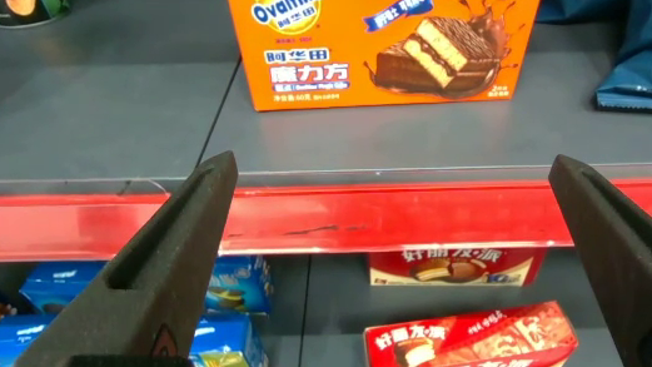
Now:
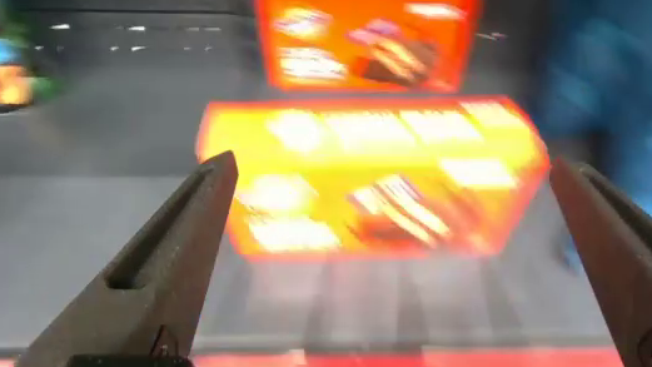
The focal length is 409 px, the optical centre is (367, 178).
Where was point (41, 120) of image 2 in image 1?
[46, 30]
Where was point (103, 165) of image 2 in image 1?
[104, 57]
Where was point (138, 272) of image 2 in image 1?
on the gripper
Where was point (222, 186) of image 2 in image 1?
on the gripper
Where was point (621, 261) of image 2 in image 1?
on the gripper
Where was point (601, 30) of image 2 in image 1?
out of view
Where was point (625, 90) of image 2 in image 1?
out of view
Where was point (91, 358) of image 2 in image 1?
on the gripper
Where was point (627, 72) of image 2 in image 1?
out of view
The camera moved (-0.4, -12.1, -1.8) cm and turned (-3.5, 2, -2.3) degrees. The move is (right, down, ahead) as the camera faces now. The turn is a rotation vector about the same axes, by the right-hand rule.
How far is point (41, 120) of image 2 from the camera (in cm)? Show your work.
In image 1: (46, 30)
Lens distortion: small
With the camera's turn undone = (46, 30) rotated by (3.5, -2, 2.3) degrees = (21, -18)
Disparity in y = -18 − 120 = -138 px
Pixels from centre = -18 − 178 = -196 px
Depth = (focal length × move down − pixels from centre × move ahead) ÷ disparity = (409 × (-12.1) − (-196) × (-1.8)) ÷ (-138) = (-4948.9 − 352.8) ÷ (-138) = -5301.7 ÷ (-138) = 38.4 cm
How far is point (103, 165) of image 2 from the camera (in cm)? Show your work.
In image 1: (104, 57)
Lens distortion: small
With the camera's turn undone = (104, 57) rotated by (3.5, -2, 2.3) degrees = (83, 15)
Disparity in y = 15 − 165 = -150 px
Pixels from centre = 15 − 178 = -163 px
Depth = (focal length × move down − pixels from centre × move ahead) ÷ disparity = (409 × (-12.1) − (-163) × (-1.8)) ÷ (-150) = (-4948.9 − 293.4) ÷ (-150) = -5242.3 ÷ (-150) = 34.9 cm
